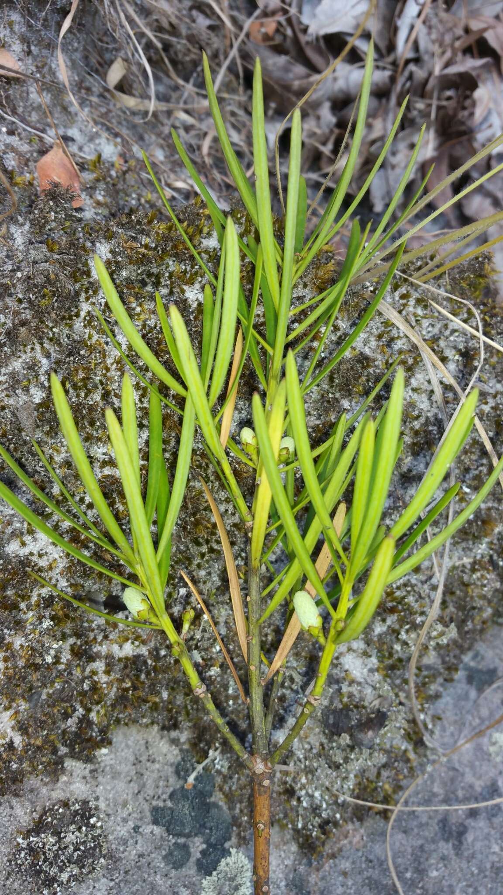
Looking through the camera, the side branch seen at column 310, row 698 is about 0.19 m away.
Along the camera's viewing axis, the green needle-like leaf seen at column 263, row 185 is 0.16 m out.
The estimated depth of the orange leaf fragment seen at column 58, row 173 from the camera is 0.24 m.
As far as I can tell, the spot at column 92, row 681 is 0.22 m from the camera.
The z-distance from the camera to the spot at column 90, row 203 is 0.24 m.
The distance from the camera to the spot at column 72, row 261 comes out to 0.22 m.
Measured from the camera, the spot at column 31, row 575 is 0.21 m away.
